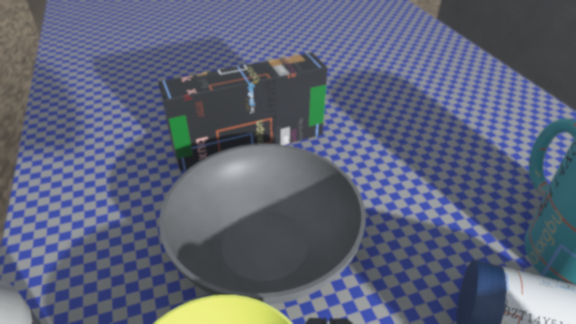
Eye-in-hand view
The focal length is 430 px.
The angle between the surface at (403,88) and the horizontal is 0 degrees.
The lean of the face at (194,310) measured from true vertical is 5 degrees.
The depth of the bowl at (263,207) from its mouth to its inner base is 3.9cm.
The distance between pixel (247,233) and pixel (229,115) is 10.2cm.
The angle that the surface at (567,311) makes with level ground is 19 degrees.
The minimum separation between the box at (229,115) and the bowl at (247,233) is 3.6cm.
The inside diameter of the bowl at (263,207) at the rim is 13.1cm.
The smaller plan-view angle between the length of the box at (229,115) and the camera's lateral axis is 23 degrees.
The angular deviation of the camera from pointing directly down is 49 degrees.
